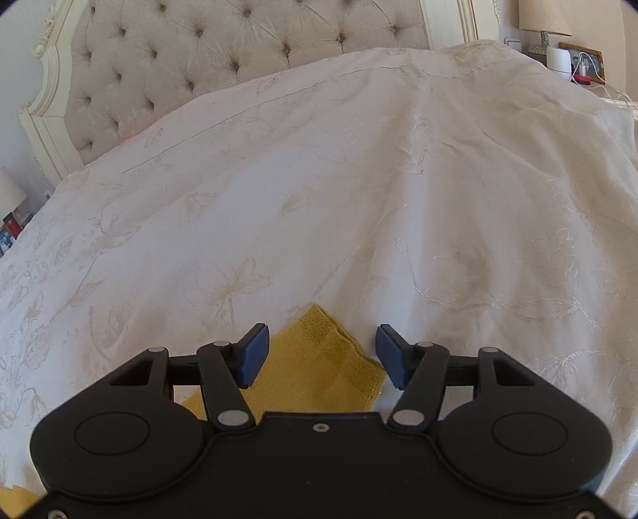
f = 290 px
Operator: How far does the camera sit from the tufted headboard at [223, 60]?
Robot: Approximately 28.1 in.
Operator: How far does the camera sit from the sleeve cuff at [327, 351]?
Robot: Approximately 6.9 in.
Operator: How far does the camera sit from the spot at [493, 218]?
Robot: Approximately 7.6 in.
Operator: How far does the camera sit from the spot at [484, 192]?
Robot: Approximately 8.3 in.
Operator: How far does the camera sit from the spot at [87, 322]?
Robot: Approximately 9.2 in.
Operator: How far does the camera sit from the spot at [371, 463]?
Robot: Approximately 1.7 in.
